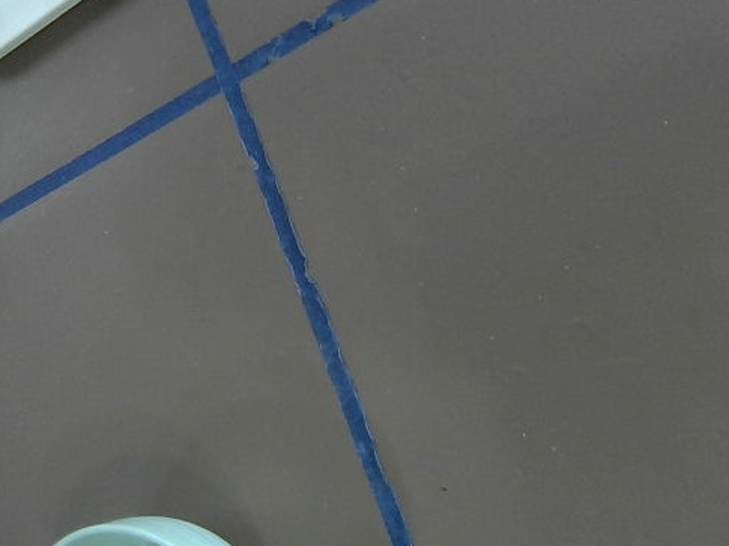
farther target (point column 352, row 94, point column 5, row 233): point column 5, row 233
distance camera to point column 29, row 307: 387 millimeters
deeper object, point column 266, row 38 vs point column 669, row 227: point column 266, row 38
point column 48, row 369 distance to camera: 385 millimeters
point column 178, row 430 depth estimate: 357 millimeters
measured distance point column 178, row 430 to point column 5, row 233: 156 millimeters
